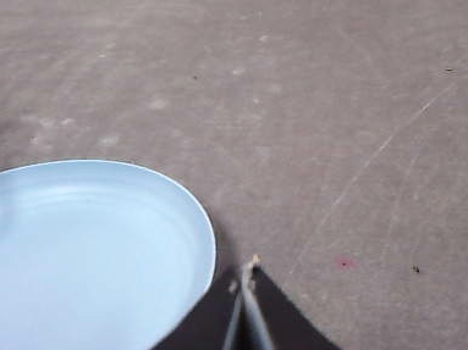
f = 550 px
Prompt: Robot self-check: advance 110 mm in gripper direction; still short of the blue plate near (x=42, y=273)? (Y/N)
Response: Y

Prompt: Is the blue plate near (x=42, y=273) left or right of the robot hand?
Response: Left

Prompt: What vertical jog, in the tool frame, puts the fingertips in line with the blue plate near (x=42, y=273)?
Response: 91 mm down

